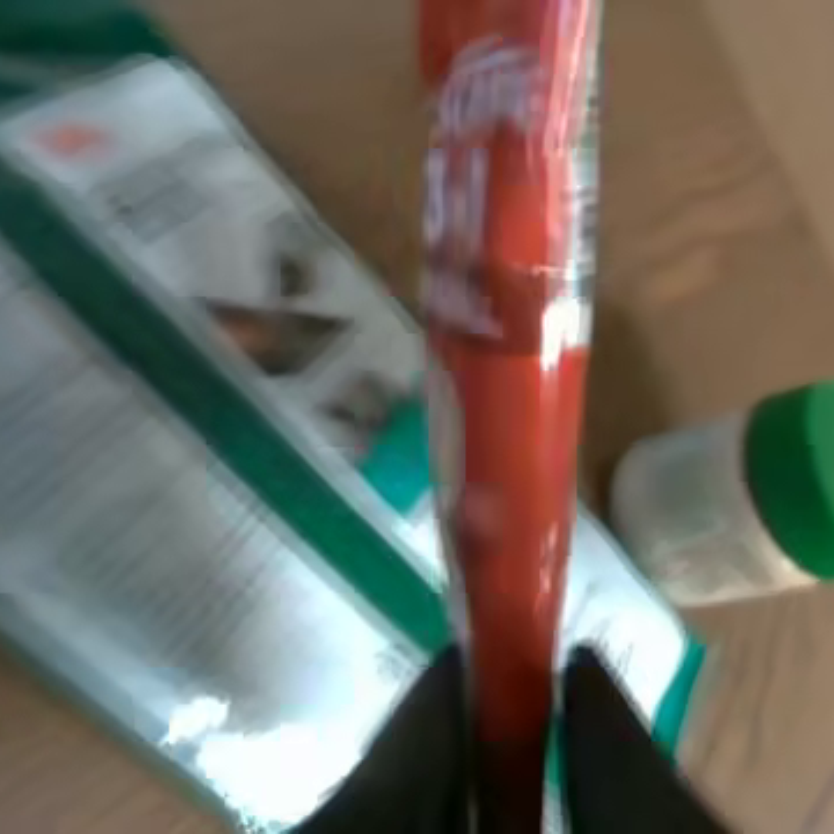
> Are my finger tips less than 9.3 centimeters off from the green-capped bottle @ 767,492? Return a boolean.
false
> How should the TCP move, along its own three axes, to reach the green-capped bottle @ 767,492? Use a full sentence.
It's 80 millimeters to the right, 49 millimeters down and 126 millimeters forward in the gripper's frame.
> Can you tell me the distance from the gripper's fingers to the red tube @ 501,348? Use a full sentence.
The red tube @ 501,348 is located 51 millimeters from the end effector's fingertips.
